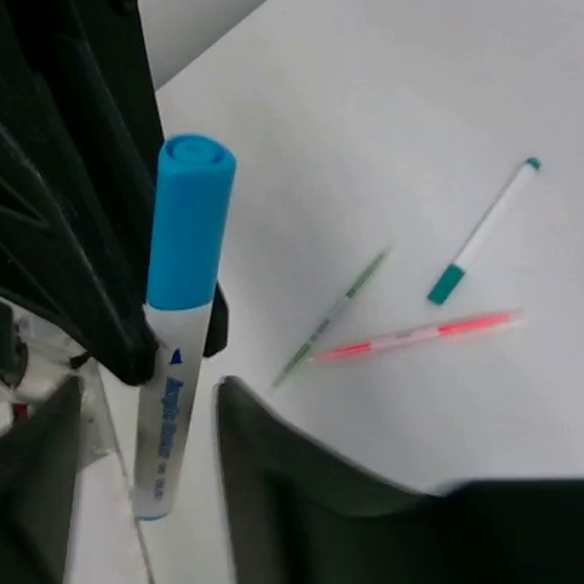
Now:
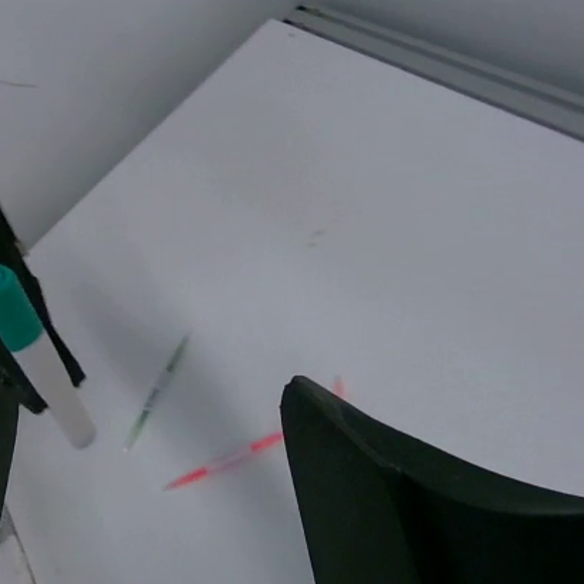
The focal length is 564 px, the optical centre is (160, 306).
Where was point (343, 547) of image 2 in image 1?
on the gripper
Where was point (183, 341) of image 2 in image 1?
[376, 257]
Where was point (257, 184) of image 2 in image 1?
[545, 21]
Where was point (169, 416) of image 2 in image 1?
[339, 359]
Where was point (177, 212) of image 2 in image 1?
[393, 53]
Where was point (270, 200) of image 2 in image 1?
[566, 52]
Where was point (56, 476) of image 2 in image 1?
hidden
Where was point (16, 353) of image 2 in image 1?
moved
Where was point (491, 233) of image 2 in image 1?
out of view
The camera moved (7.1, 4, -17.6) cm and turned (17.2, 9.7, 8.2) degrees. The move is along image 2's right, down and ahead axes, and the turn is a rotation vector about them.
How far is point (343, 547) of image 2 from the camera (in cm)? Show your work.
In image 1: it moves with the camera, so can't triangulate
Depth by eye: about 10.2 cm
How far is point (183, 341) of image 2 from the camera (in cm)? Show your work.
In image 1: (376, 257)
Lens distortion: small
Corrected for the turn = (376, 257) rotated by (-17.2, -9.7, -8.2) degrees = (277, 403)
Shift in x = 277 - 183 = 94 px
Pixels from centre = 277 - 160 = 117 px
Depth = (focal length * move right - pixels from centre * move ahead) / shift = (564 * 7.1 - 117 * (-17.6)) / 94 = (4004.4 - (-2059.2)) / 94 = 6063.6 / 94 = 64.5 cm
